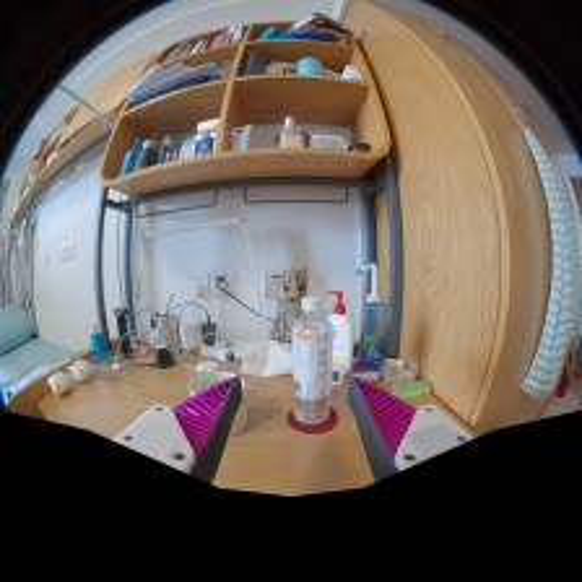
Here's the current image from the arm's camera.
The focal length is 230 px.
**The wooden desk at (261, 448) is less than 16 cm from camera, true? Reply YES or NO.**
NO

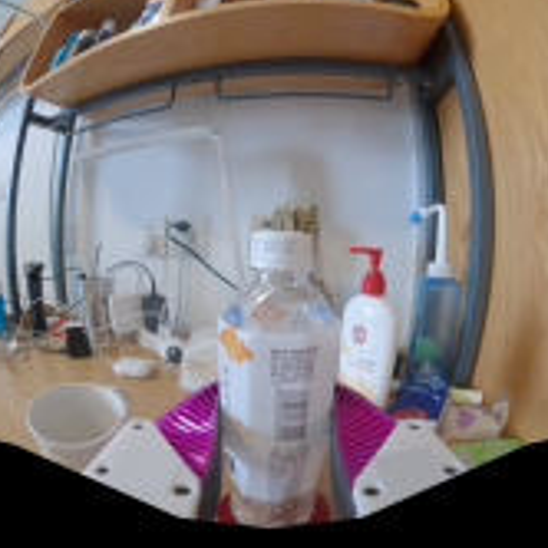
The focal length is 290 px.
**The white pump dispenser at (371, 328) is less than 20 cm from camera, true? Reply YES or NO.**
NO

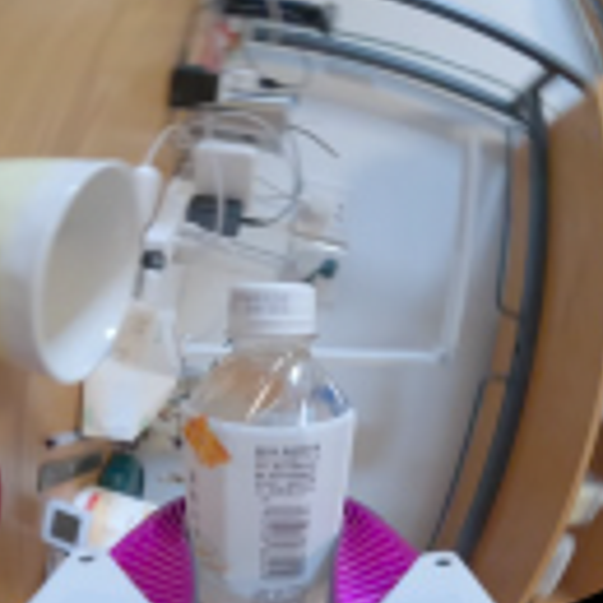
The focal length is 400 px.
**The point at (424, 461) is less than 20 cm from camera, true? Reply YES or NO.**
NO

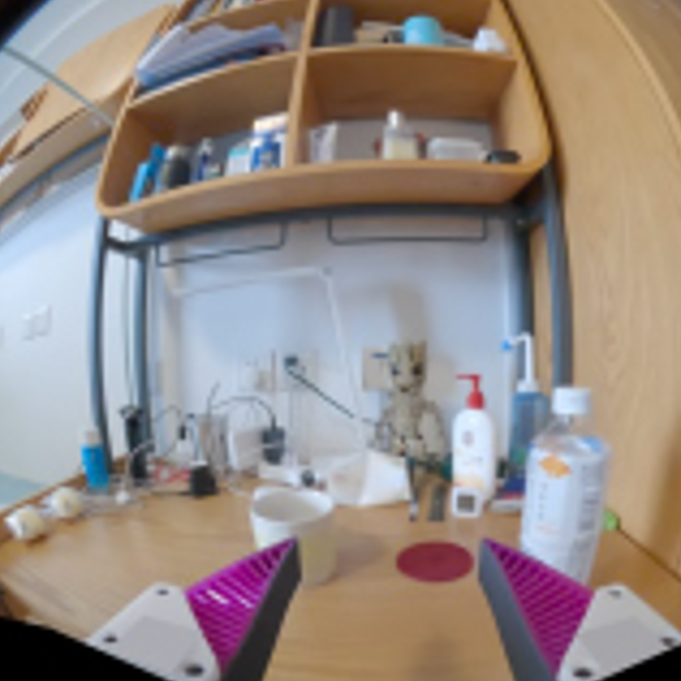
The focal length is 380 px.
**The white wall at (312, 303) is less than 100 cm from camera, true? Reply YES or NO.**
YES

